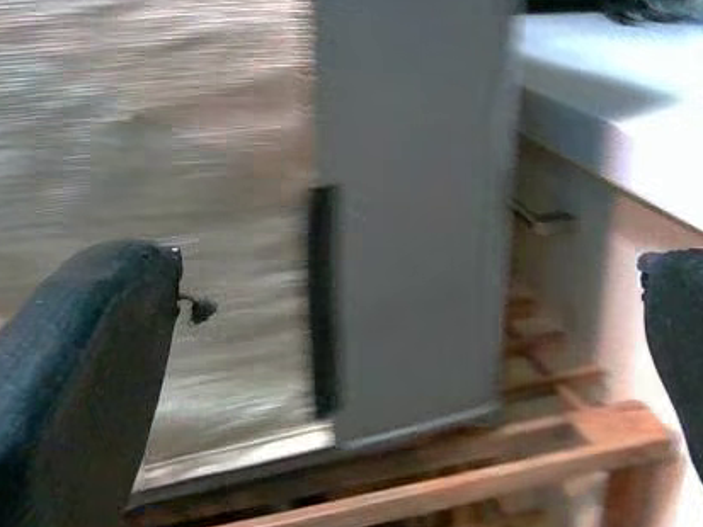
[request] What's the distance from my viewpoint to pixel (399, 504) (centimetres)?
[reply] about 37.5 cm
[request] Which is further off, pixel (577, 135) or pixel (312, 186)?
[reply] pixel (577, 135)
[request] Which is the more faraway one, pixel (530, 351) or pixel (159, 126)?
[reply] pixel (530, 351)
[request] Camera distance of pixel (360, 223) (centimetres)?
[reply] about 31.4 cm
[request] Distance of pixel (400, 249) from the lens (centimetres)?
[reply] about 32.9 cm
